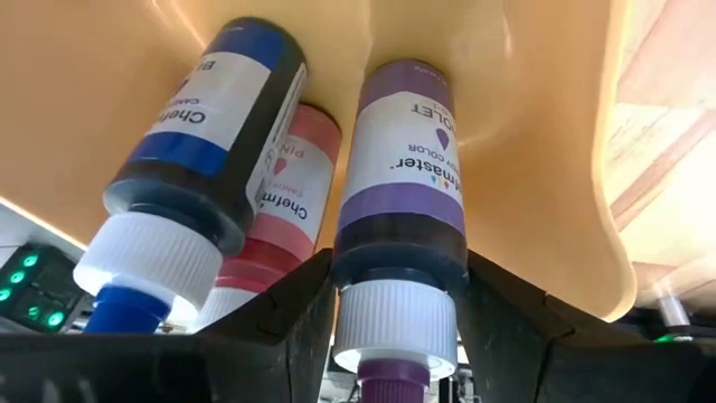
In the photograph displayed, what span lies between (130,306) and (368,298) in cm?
5.0

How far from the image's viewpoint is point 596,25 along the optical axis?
0.279 ft

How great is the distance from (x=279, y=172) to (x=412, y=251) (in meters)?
0.060

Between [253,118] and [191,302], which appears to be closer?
[191,302]

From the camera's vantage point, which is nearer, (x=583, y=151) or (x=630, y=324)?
(x=583, y=151)

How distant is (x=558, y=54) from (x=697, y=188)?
0.110 meters

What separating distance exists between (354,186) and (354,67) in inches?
2.21

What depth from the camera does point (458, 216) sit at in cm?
9.6

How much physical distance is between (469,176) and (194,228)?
0.377 ft

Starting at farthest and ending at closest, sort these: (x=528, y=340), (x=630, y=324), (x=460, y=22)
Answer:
(x=630, y=324)
(x=460, y=22)
(x=528, y=340)

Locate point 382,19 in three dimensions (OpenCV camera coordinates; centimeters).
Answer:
(0.7, -6.1, 11.9)

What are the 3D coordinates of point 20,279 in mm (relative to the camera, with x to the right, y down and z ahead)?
(-2018, 442, 2122)

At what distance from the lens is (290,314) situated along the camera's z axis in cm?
6.7

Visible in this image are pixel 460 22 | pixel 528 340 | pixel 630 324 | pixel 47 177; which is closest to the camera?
pixel 528 340

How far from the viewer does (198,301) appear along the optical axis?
3.23 inches

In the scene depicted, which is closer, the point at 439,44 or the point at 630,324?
the point at 439,44

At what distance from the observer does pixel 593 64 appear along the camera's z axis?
9.1 cm

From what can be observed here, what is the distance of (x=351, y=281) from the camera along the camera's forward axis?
91mm

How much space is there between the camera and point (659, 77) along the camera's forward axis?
12.3cm

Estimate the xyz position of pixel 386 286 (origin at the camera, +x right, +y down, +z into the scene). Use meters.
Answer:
(0.006, 0.019, 0.083)

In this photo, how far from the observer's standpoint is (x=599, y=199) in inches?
3.99

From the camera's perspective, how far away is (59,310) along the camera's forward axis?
91.31 inches

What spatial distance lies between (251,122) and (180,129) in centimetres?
1.9
